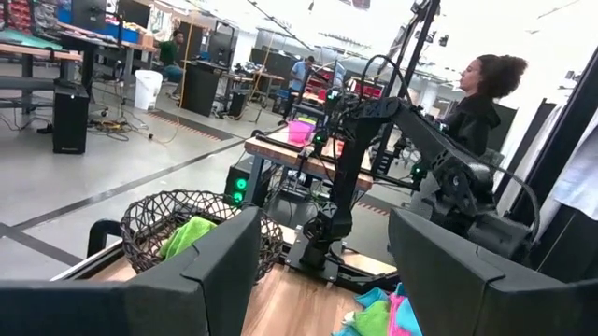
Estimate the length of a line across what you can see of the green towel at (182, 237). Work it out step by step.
Physical size ~ 10.4 cm
Edges: (160, 254), (206, 220)
Size in the image = sqrt((206 - 160)**2 + (254 - 220)**2) = 57 px
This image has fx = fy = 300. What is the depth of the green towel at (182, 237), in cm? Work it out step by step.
Depth = focal length * physical size / size in the image = 300 * 10.4 / 57 = 54.7 cm
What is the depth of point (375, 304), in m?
0.61
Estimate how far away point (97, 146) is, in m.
3.23
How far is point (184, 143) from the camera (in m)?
4.12
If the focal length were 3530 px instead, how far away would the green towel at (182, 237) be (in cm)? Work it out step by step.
Depth = focal length * physical size / size in the image = 3530 * 10.4 / 57 = 644.1 cm
